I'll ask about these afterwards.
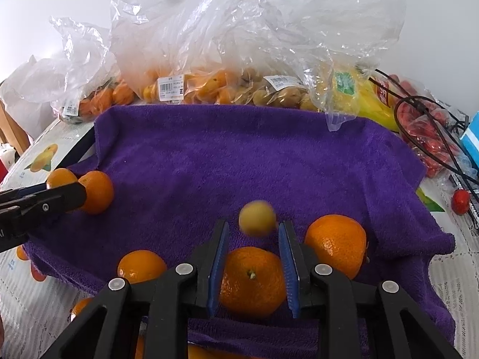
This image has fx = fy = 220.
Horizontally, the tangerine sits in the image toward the right.
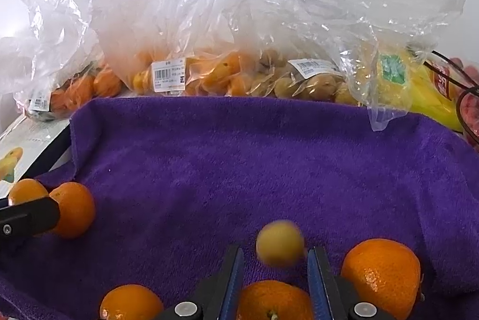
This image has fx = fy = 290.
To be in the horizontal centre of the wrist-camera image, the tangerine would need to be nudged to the left.
